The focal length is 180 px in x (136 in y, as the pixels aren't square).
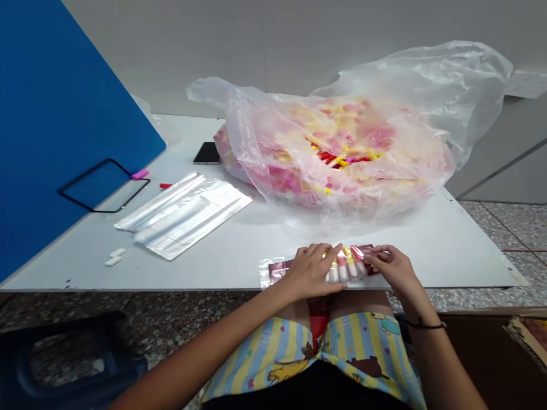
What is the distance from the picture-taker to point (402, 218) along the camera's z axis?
37.8 cm

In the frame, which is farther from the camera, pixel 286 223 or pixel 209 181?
pixel 209 181

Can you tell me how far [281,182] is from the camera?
39.5 cm

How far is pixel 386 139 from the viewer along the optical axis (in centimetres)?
37.2

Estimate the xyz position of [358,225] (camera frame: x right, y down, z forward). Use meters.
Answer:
(0.190, 0.063, 0.377)

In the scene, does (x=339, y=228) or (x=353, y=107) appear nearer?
(x=339, y=228)

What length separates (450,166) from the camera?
1.141 feet

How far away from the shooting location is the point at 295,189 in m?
0.419

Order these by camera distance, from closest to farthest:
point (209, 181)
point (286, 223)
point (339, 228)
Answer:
point (339, 228)
point (286, 223)
point (209, 181)

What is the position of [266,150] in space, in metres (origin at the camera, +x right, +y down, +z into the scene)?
(-0.013, -0.147, 0.373)

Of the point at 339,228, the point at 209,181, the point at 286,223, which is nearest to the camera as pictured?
the point at 339,228

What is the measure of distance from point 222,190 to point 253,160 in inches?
7.57

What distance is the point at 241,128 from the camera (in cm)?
35.3

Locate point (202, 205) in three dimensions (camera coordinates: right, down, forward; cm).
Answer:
(-15.8, 0.0, 45.3)

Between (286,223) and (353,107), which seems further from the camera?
(353,107)

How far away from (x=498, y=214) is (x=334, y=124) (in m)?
2.094

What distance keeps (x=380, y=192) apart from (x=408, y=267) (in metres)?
0.196

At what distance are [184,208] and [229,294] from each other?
0.743 meters

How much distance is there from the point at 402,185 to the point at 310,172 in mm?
215

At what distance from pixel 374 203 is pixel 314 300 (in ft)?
2.766

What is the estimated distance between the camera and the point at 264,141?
37.5 cm

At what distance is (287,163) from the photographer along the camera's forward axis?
1.296 ft

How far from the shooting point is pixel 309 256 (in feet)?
1.078
